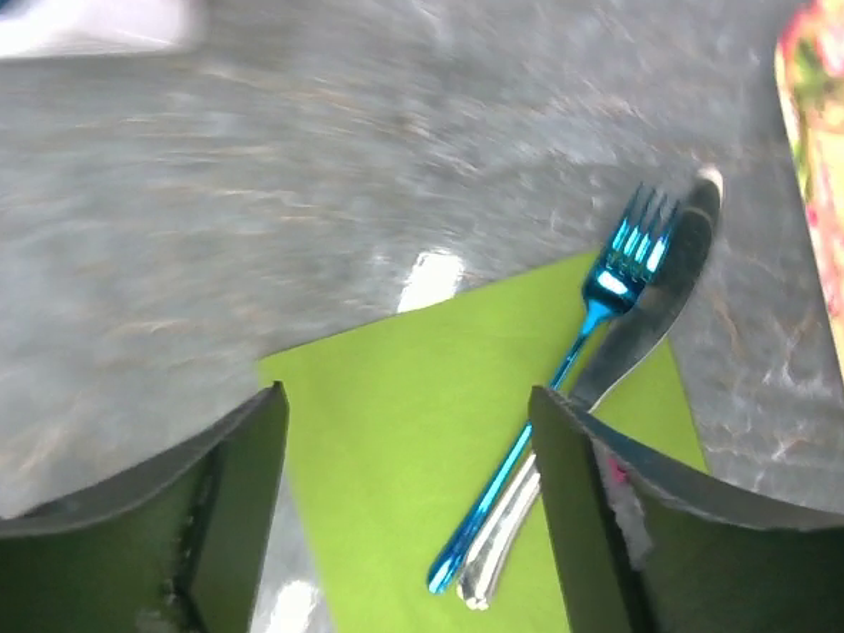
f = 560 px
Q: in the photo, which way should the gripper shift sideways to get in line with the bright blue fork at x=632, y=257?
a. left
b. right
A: b. right
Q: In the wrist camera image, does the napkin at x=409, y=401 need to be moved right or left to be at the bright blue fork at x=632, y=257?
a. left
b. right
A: b. right
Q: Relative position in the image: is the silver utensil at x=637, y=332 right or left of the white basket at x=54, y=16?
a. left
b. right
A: b. right
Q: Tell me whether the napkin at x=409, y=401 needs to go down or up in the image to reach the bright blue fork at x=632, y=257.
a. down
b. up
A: b. up
